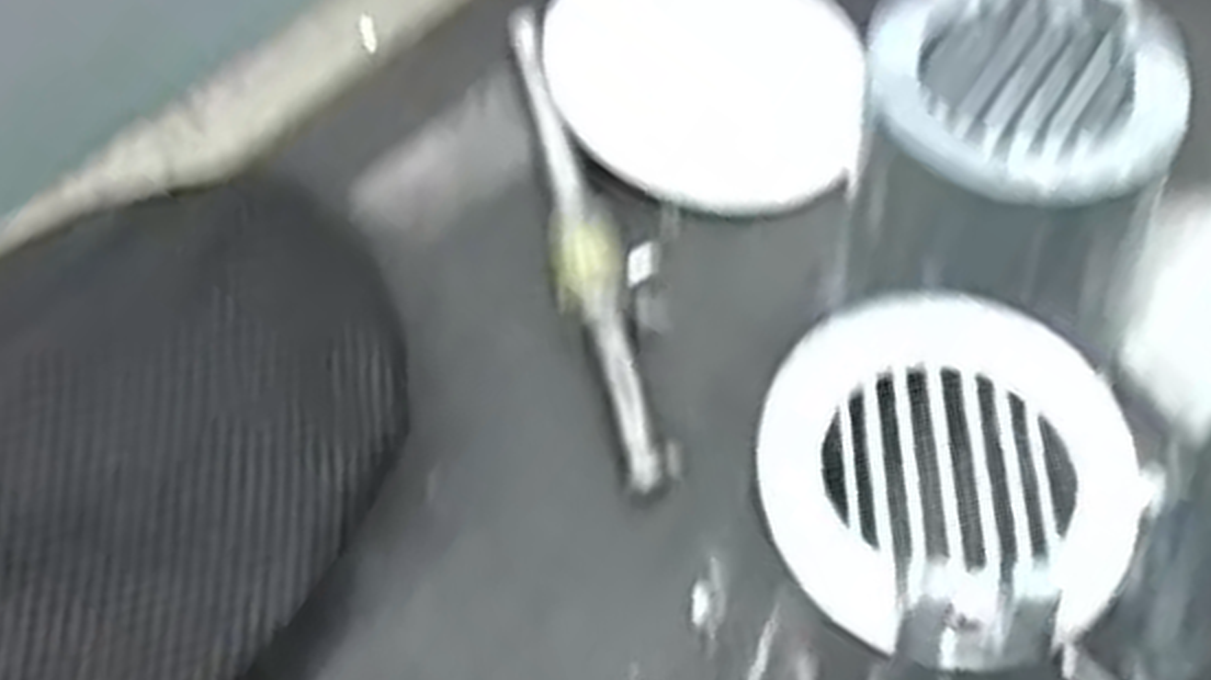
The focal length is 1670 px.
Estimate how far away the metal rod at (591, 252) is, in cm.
54.4
